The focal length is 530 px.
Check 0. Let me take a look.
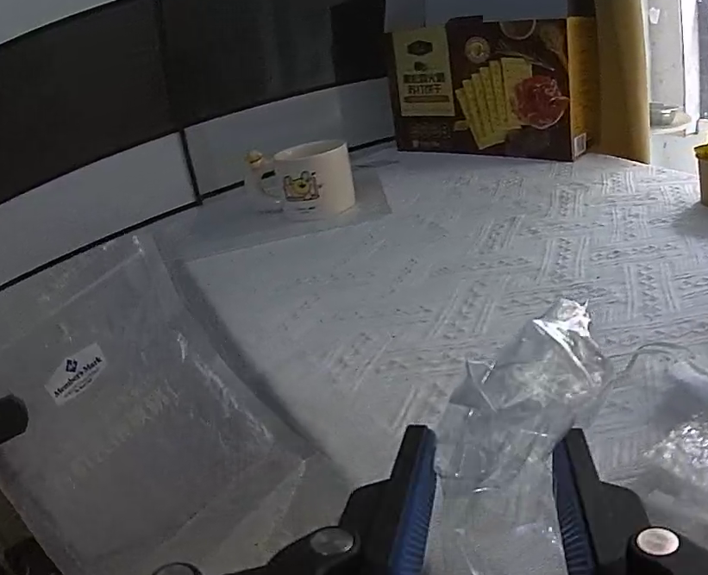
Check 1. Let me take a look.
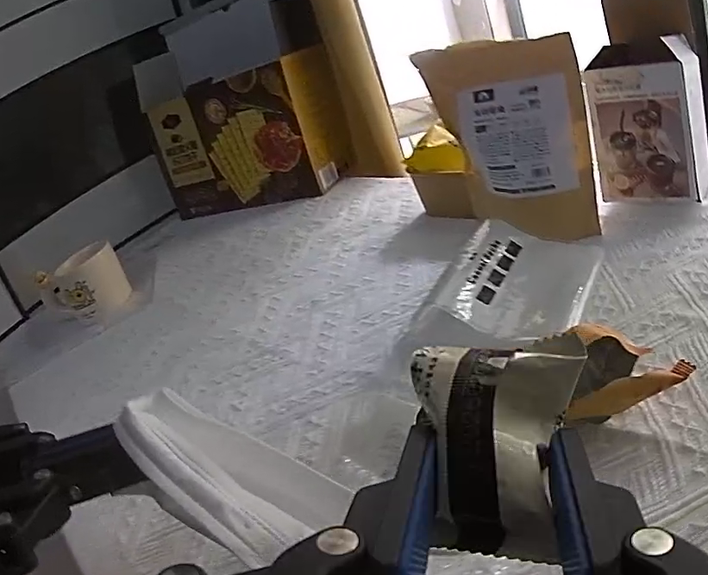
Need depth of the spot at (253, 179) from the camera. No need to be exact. 82 centimetres
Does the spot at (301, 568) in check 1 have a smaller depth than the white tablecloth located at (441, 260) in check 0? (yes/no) Yes
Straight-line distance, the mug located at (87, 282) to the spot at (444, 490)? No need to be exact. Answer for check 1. 67 centimetres
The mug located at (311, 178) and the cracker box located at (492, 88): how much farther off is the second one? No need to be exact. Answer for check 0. 10 centimetres
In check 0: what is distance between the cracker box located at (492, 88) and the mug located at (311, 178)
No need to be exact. 32 centimetres
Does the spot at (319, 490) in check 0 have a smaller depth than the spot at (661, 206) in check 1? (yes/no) Yes
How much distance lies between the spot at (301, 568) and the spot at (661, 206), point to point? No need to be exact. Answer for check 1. 45 centimetres
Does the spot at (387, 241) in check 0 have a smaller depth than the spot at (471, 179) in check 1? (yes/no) No
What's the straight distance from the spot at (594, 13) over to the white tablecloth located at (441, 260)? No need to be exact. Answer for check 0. 50 centimetres
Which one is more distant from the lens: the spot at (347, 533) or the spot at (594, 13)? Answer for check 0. The spot at (594, 13)
